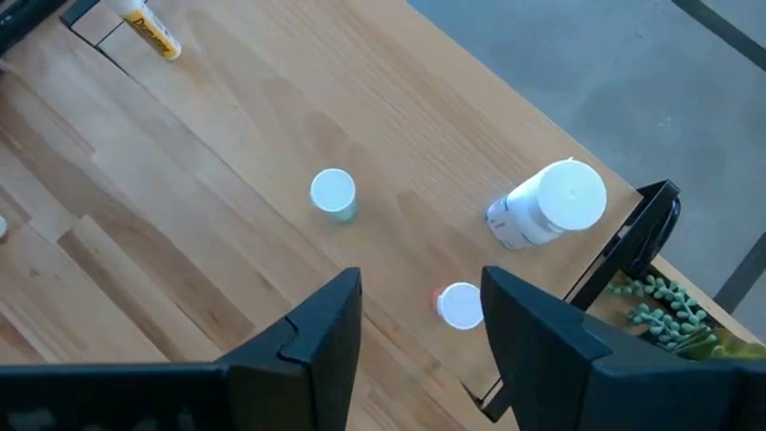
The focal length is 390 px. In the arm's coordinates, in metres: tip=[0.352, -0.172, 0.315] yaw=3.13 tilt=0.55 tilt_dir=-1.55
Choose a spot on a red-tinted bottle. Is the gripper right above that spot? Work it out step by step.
Red-tinted bottle: at (460, 305)
Going straight down, the gripper lands at: (411, 288)
Gap right in the image ≈ 0.026 m
Gap up in the image ≈ -0.011 m
Image right, in the arm's axes = (cos(yaw), sin(yaw)) = (cos(3.13), sin(3.13)) = (-1.000, 0.012)
Image up, in the arm's axes = (-sin(yaw), cos(yaw)) = (-0.012, -1.000)
Move = gap right × image right + gap up × image up = 0.026 × (-1.000, 0.012) + (-0.011) × (-0.012, -1.000) = (-0.026, 0.011) m
Goal = tip + move = (0.352, -0.172) + (-0.026, 0.011) = (0.326, -0.161) m
Distance to move = √((-0.026)² + 0.011²) = 0.028 m
Lined up (within 0.02 m)? 0.028 ≥ 0.02, so no
